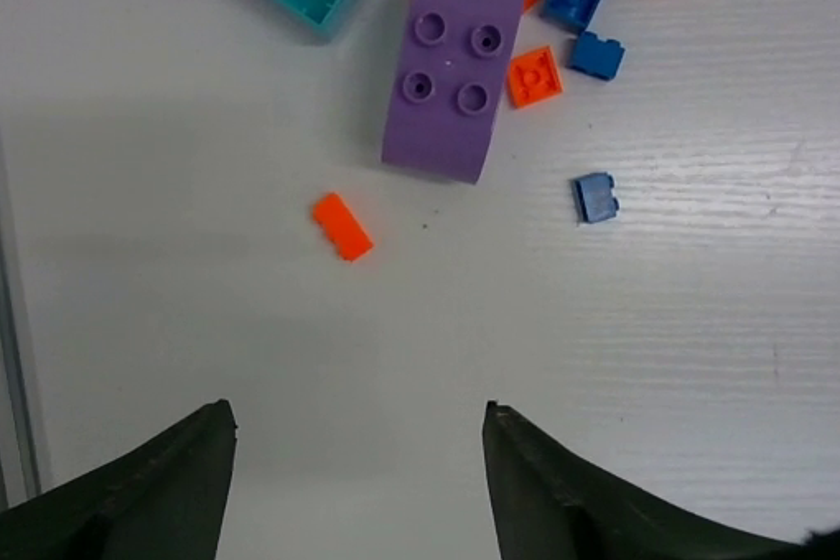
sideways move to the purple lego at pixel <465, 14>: right: 3.0 centimeters
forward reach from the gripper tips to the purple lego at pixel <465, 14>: 10.4 centimeters
